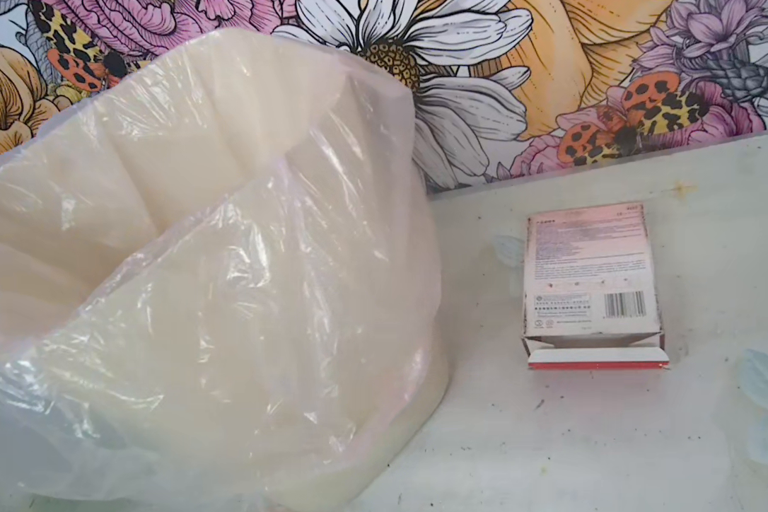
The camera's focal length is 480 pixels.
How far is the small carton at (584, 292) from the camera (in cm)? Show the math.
Physical size ≈ 10.0 cm
Edges: (524, 299), (654, 284)
Size in pixels = √((654 - 524)² + (299 - 284)²) = 131 px
Depth = focal length · physical size / size in pixels = 480 · 10.0 / 131 = 36.6 cm
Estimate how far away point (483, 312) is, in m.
0.448
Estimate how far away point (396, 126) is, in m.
0.236
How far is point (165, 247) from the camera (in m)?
0.183
